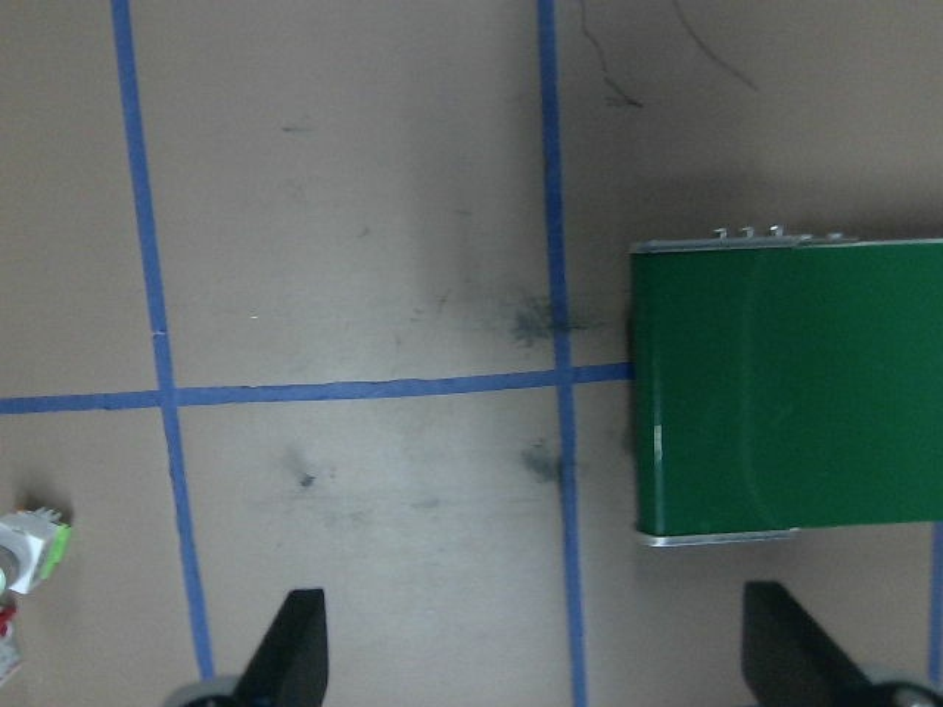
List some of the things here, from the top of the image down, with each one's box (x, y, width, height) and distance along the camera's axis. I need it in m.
1. green metal box: [632, 236, 311, 309], 0.343 m
2. red and white object: [0, 604, 22, 81], 0.416 m

